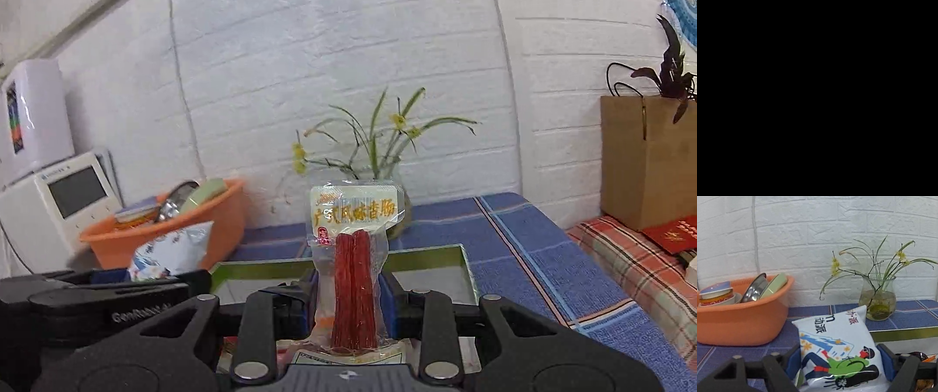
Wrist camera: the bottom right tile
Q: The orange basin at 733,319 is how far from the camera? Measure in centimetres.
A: Somewhere near 33.8 centimeters.
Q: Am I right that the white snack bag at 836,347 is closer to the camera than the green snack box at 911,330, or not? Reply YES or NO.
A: YES.
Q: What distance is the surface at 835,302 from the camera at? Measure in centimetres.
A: Maybe 60.6 centimeters.
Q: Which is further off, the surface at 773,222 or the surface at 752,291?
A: It's the surface at 773,222.
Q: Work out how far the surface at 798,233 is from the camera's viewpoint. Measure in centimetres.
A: Roughly 54.0 centimeters.
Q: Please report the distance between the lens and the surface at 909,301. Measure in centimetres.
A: About 58.4 centimeters from the camera.
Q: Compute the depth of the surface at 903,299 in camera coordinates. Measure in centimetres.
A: Roughly 59.2 centimeters.
